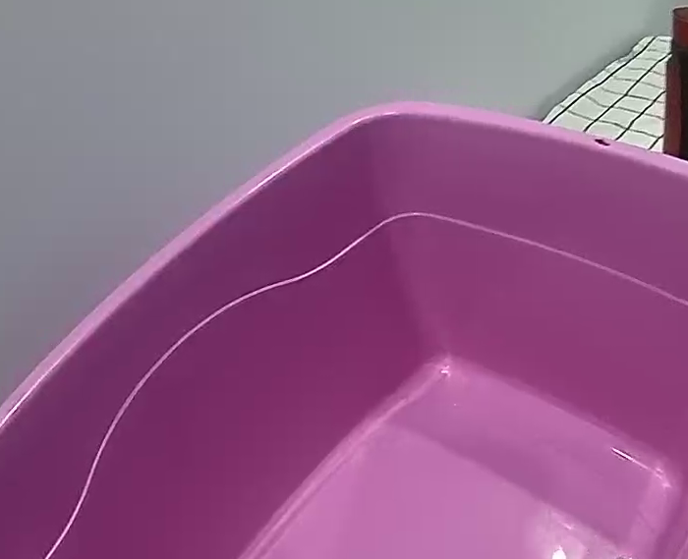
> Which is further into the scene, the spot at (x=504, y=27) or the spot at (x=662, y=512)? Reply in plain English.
The spot at (x=504, y=27) is the farther one.
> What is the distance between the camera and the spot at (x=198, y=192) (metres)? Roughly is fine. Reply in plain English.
That's 0.38 m.
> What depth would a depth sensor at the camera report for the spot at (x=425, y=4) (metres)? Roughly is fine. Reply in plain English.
Depth: 0.48 m.
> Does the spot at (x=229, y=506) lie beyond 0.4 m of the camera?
no
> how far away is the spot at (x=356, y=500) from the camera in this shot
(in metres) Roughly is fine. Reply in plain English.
0.35 m, roughly.
